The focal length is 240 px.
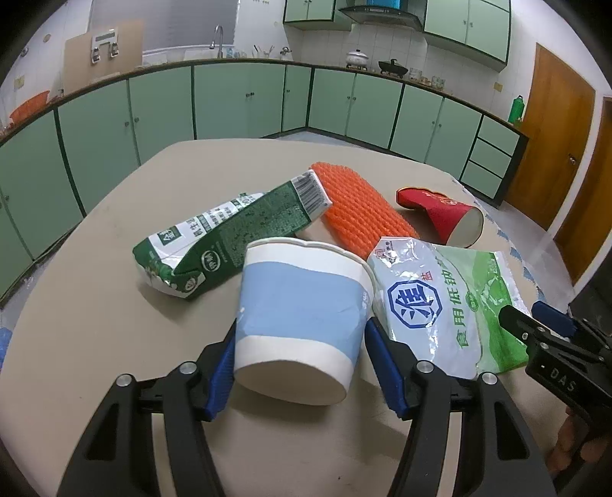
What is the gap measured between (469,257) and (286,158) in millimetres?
273

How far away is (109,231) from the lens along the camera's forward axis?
18.1 centimetres

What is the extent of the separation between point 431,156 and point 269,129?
147.0 cm

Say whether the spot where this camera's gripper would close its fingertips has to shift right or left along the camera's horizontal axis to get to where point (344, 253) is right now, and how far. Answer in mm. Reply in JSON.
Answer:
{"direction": "right", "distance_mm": 19}

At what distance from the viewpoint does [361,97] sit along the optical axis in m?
1.742

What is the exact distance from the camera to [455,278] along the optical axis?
0.152 meters

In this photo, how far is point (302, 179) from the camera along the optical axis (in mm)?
170

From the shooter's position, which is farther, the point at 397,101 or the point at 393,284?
the point at 397,101

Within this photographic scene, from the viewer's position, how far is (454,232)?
0.187m

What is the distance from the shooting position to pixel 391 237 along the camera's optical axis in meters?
0.178

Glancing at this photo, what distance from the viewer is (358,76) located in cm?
161.8

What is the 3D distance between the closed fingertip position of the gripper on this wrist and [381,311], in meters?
0.047

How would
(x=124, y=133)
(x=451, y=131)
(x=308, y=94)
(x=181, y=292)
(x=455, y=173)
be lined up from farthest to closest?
1. (x=308, y=94)
2. (x=455, y=173)
3. (x=451, y=131)
4. (x=124, y=133)
5. (x=181, y=292)

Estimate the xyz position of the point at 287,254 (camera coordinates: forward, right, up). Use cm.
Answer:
(11.4, -0.9, 0.3)

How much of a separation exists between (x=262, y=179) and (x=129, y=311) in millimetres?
205

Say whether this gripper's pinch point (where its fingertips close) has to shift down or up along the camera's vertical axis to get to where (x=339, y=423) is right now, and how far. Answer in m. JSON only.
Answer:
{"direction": "down", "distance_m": 0.049}

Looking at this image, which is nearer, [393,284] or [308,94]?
[393,284]

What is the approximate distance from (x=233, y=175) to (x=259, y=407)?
258 millimetres

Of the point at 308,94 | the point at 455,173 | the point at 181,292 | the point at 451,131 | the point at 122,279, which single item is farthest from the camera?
the point at 308,94

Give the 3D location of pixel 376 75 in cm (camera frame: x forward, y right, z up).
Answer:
(153.7, 62.6, 165.9)

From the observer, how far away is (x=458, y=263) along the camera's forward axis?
172mm

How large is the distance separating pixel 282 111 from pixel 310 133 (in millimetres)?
456

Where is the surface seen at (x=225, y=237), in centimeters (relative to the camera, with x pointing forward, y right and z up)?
(14.1, -5.1, 1.4)

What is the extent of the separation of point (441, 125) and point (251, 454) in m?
2.218

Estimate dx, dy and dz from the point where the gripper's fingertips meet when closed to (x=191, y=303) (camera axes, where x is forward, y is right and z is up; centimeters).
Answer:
(1.0, -7.6, 0.6)

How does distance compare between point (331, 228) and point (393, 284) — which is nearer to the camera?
point (393, 284)

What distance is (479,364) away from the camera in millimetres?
112
